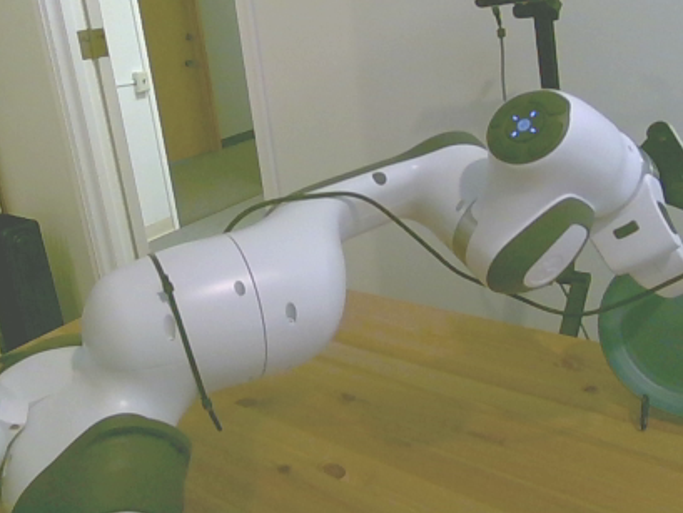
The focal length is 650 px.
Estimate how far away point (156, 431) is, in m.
0.406
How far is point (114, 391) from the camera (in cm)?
41.0
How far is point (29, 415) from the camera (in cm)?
42.0
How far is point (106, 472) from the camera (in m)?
0.373
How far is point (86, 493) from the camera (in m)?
0.366
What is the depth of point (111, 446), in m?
0.383
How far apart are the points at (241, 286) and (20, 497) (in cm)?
17.5
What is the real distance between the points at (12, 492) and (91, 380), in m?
0.075
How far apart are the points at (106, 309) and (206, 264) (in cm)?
6.9
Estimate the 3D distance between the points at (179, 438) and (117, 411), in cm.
4.3
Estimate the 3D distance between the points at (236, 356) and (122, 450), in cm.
8.8
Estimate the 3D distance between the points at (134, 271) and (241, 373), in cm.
10.0
